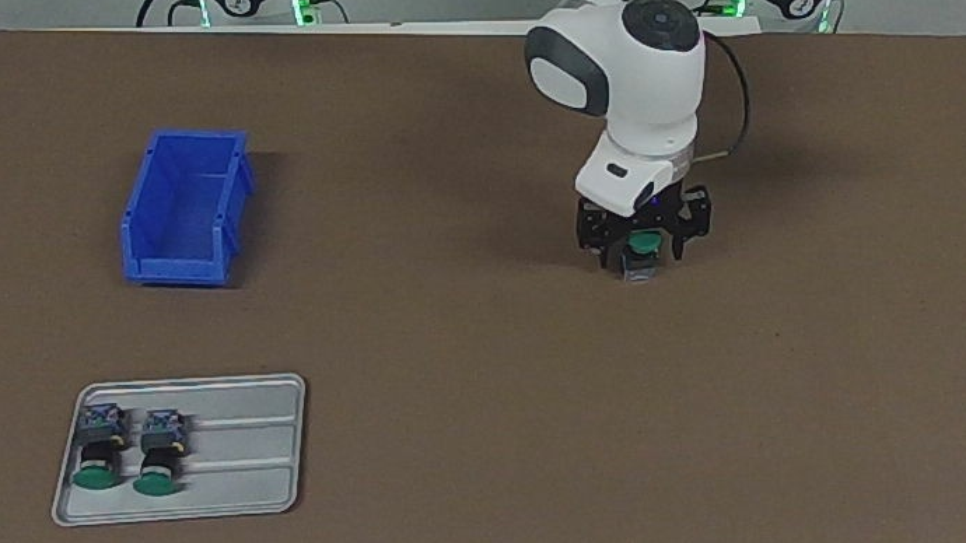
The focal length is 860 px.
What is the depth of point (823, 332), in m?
0.972
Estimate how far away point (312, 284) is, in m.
0.995
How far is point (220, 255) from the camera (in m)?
0.974
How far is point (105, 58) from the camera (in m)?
1.204
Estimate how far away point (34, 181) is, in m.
1.074
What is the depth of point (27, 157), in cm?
109.8
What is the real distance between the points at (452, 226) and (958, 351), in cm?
59.3
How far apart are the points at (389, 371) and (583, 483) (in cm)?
23.8
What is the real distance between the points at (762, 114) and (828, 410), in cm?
42.0
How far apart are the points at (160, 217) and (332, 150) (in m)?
0.223
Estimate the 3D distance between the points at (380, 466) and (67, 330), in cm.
38.9
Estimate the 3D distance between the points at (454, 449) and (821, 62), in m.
0.744
